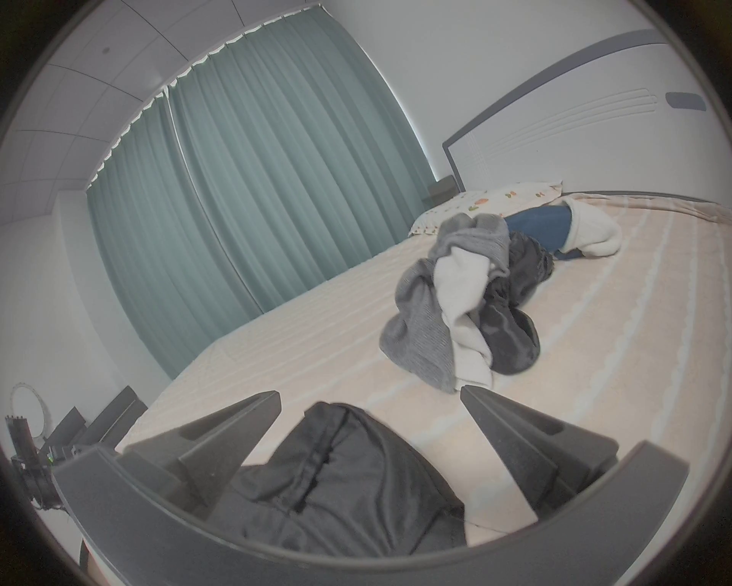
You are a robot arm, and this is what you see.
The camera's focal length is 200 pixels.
- Distance of the point at 316,176 relative to the point at 316,368? Give it in inches. Number only.
= 53.8
- Where along the depth axis is the point at 316,176, counting from the camera? Give it in inches. Number only.
= 50.2
- I'd like the distance from the camera to the point at 463,152. Give it in inches. Number only.
= 34.8
- Assess if the point at 352,269 is at a larger distance from the camera than the point at 316,368. Write 1 for yes and 0 for no.
= 1
- The point at 316,163 and the point at 351,433: which of them is farther from the lens?
= point at 316,163
- What depth would a depth sensor at the camera report for the point at 219,300? Give it in inches. Number only.
= 57.0
- Checking: how far is the point at 352,269 from the point at 316,163? Give it in inches. Number only.
= 33.7
